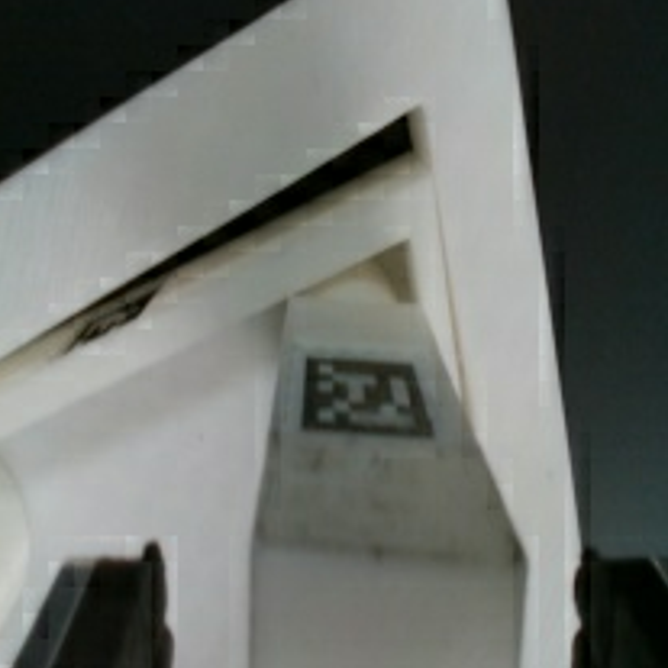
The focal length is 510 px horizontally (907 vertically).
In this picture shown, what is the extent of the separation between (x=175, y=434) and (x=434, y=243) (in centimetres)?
7.9

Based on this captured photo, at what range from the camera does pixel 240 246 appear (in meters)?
0.12

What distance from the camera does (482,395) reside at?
116 mm

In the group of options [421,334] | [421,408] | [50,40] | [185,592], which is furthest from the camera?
[185,592]

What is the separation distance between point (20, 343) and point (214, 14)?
2.50 inches

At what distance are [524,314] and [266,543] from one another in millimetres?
78

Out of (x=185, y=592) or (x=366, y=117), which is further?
(x=185, y=592)

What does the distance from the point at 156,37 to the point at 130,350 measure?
48mm

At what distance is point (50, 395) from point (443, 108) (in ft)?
0.31

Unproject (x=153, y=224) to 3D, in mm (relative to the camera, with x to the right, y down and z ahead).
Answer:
(-39, -13, 110)

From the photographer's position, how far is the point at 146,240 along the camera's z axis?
111mm

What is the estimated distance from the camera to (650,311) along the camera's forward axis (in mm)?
144

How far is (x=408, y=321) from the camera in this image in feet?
0.35

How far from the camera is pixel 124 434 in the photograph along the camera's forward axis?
0.14 metres

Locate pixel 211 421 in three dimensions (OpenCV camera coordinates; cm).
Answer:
(-3.5, 1.4, 14.4)

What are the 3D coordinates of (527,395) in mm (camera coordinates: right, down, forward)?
(44, 8, 116)

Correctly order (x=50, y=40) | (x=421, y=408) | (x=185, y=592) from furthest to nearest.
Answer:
1. (x=185, y=592)
2. (x=50, y=40)
3. (x=421, y=408)

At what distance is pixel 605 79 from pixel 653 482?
70 millimetres

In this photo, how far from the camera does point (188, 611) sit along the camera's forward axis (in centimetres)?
15.3

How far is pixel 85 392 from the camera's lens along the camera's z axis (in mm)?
117

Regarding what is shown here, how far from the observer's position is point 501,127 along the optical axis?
0.352ft

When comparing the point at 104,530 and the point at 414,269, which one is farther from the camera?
the point at 104,530

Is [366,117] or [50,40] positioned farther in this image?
[50,40]
